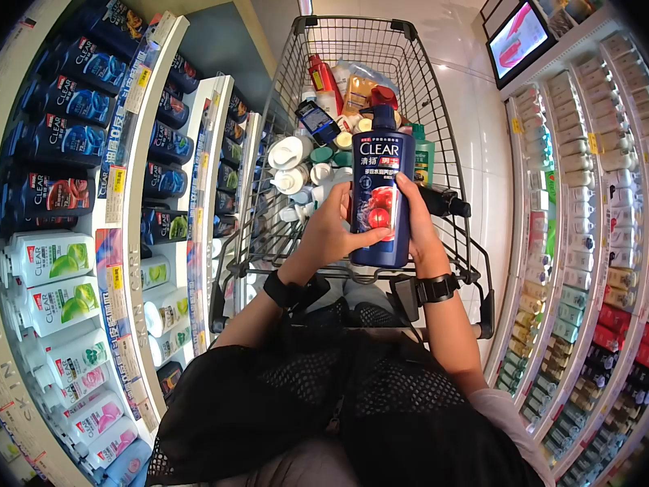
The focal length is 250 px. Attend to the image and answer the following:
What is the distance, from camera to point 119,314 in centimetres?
31.8

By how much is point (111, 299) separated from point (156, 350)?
241 millimetres

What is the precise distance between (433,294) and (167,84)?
82.7 centimetres

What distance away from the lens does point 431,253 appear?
0.321 metres

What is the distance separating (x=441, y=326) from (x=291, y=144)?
0.464 metres

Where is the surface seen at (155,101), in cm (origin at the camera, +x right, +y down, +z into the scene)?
(-31.2, -26.8, 32.7)

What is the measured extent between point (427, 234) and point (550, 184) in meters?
1.548

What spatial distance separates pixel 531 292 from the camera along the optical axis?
42.33 inches

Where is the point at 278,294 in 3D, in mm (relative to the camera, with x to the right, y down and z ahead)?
(-60, 66, 317)

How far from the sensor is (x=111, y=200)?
295 mm

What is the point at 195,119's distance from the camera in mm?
606

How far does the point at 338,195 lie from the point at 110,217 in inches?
14.76

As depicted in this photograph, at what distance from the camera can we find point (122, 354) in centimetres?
31.2

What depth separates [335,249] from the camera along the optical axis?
1.026 feet

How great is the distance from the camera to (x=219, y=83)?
0.589 m

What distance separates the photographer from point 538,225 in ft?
3.454

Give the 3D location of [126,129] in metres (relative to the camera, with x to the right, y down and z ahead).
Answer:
(-0.348, -0.205, 0.301)

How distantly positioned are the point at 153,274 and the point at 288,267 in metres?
0.482
